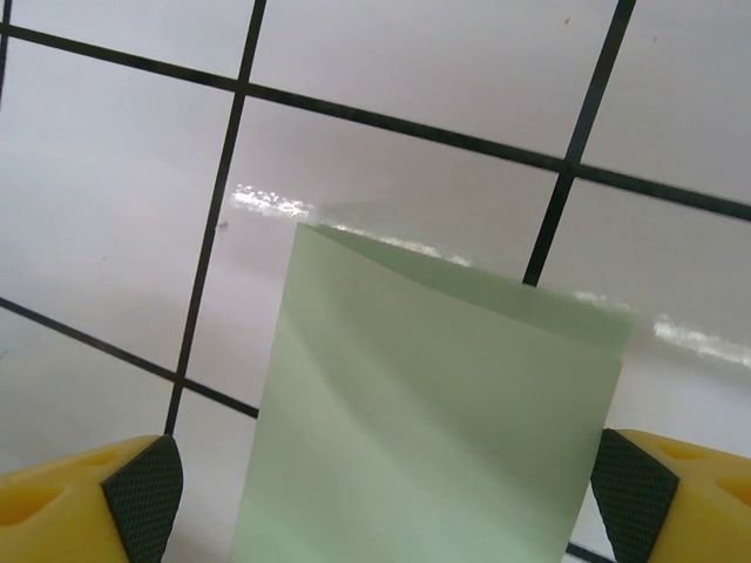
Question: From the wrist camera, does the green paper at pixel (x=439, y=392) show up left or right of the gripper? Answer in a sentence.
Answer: To line up with the green paper at pixel (x=439, y=392), the gripper must shift right.

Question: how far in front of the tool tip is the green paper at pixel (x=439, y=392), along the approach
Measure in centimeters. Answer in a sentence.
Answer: The approach depth from the fingertips to the green paper at pixel (x=439, y=392) is about 4.0 centimeters.

